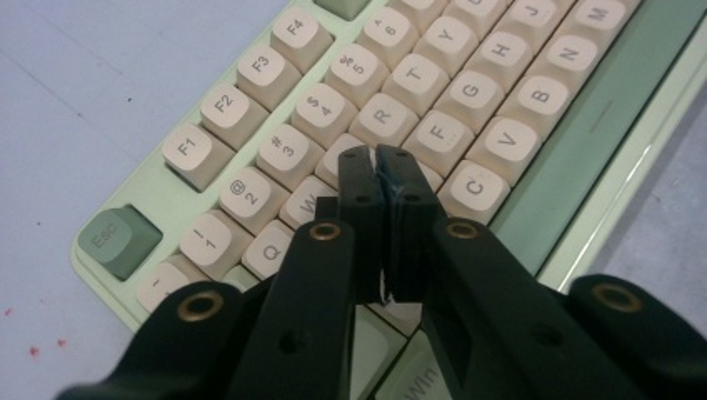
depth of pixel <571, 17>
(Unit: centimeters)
12.3

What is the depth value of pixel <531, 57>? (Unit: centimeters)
12.4

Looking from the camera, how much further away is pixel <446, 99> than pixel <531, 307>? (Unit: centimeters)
6.2

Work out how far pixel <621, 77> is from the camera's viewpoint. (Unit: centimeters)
11.3

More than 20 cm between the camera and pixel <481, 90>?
No

